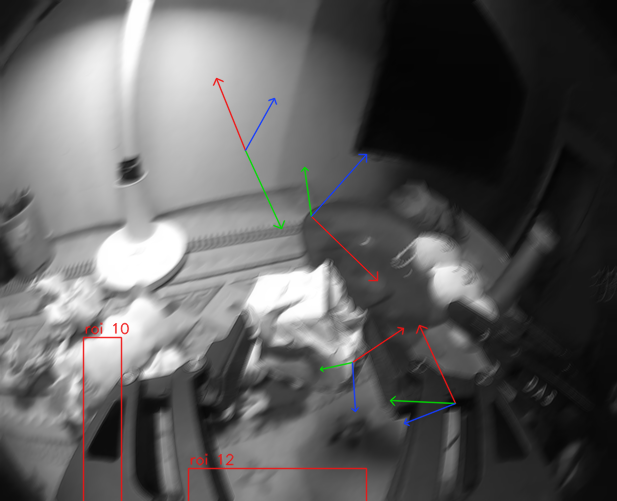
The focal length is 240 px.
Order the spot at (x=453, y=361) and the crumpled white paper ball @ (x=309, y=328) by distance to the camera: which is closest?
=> In the comparison between the spot at (x=453, y=361) and the crumpled white paper ball @ (x=309, y=328), the closer to the camera is the crumpled white paper ball @ (x=309, y=328).
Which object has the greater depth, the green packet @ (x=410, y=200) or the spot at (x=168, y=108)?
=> Of the green packet @ (x=410, y=200) and the spot at (x=168, y=108), the one sitting further away is the green packet @ (x=410, y=200).
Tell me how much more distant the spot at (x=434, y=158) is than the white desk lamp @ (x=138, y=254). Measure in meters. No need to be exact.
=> Behind the white desk lamp @ (x=138, y=254), at a greater camera distance, sits the spot at (x=434, y=158), by 0.18 metres.
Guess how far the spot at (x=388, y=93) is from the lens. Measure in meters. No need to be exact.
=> The camera sees the spot at (x=388, y=93) at a depth of 0.31 metres.
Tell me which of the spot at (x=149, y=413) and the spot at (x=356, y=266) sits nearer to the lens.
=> Looking at the spot at (x=149, y=413) and the spot at (x=356, y=266), the camera sits closer to the spot at (x=149, y=413).
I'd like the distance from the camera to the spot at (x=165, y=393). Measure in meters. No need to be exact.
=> Measured from the camera, the spot at (x=165, y=393) is 0.06 metres away.
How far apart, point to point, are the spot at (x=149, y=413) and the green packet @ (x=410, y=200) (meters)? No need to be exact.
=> Between the spot at (x=149, y=413) and the green packet @ (x=410, y=200), the distance is 0.64 metres.
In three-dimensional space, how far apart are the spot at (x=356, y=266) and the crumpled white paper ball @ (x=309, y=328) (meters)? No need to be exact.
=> The spot at (x=356, y=266) and the crumpled white paper ball @ (x=309, y=328) are 0.30 metres apart.
